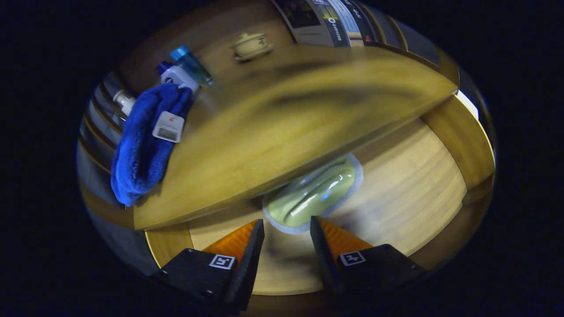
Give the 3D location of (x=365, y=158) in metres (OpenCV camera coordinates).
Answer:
(0.107, -0.010, 0.174)

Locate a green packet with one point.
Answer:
(312, 193)

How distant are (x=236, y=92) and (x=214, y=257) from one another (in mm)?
169

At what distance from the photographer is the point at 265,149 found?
0.078 metres

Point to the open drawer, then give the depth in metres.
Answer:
[410,176], 0.143 metres

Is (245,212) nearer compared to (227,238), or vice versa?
(227,238)

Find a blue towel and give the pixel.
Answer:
(143, 145)

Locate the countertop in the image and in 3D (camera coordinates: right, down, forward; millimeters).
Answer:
[282, 128], at (-3, -24, 81)

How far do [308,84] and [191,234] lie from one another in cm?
32.0

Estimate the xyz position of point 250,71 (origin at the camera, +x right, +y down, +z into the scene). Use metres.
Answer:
(-0.053, -0.156, 0.163)

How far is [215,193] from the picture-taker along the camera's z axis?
0.249ft

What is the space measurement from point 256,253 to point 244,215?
108mm

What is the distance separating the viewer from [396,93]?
6.7cm

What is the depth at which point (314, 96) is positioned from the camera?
0.284ft

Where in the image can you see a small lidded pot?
(251, 46)

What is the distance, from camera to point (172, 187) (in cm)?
9.4

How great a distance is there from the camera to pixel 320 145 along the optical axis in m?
0.068

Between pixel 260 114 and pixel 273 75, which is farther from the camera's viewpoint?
pixel 273 75

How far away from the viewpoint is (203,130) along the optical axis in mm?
114

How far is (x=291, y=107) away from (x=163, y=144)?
13.3 cm

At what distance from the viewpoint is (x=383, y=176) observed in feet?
0.518

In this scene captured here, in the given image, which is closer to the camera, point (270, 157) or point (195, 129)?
point (270, 157)
